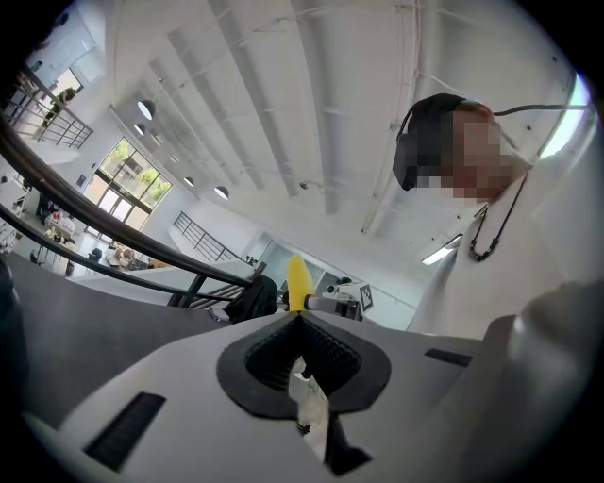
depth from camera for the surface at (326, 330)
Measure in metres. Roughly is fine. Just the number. 0.08
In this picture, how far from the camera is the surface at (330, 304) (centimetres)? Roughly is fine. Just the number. 28
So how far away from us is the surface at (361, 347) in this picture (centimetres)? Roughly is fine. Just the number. 6
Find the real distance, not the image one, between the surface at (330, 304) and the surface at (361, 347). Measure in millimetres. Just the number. 230
